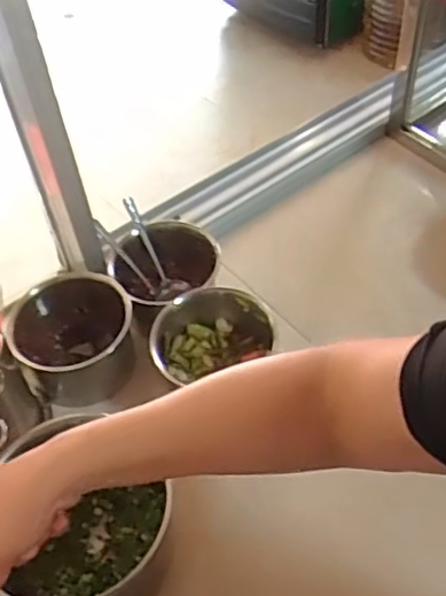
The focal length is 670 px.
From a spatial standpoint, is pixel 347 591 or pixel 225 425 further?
pixel 347 591

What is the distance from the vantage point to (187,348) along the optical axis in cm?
80.2

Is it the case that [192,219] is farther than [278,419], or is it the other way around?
[192,219]

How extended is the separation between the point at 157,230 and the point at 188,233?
0.04 metres

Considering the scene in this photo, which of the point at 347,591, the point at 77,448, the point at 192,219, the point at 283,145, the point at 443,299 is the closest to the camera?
the point at 77,448

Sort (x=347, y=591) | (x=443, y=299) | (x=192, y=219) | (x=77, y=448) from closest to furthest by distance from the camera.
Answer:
(x=77, y=448) → (x=347, y=591) → (x=443, y=299) → (x=192, y=219)

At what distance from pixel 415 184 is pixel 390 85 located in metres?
0.28

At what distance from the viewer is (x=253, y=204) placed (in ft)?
3.33

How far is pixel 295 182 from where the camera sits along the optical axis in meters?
1.06

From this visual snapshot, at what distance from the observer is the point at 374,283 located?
2.956 feet

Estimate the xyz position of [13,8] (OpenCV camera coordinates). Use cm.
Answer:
(-18.5, -25.6, 58.7)

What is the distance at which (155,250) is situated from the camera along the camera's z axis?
89.4cm

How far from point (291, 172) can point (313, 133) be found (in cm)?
10.6

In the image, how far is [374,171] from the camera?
3.540 feet

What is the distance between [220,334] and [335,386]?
0.36m

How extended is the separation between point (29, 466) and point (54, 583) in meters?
0.22

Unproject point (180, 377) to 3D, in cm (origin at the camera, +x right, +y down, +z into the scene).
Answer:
(-4.6, 8.7, 76.6)

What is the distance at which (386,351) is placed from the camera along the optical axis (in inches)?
17.74

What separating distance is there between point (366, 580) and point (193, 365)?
0.29 metres

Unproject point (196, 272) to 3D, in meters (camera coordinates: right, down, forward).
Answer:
(-0.034, -0.035, 0.899)

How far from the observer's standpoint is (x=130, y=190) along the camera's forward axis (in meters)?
2.47

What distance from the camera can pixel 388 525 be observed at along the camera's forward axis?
0.71 metres
